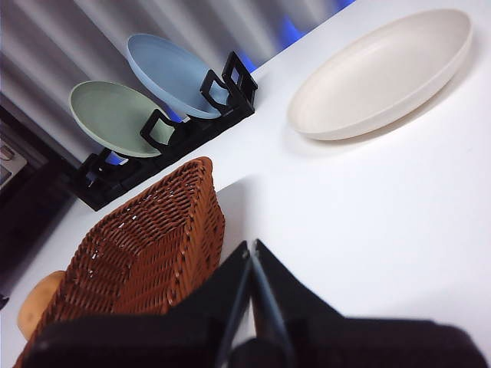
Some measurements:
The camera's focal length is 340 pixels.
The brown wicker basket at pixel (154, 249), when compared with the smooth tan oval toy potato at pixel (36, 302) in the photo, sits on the right.
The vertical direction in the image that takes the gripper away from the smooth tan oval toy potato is up.
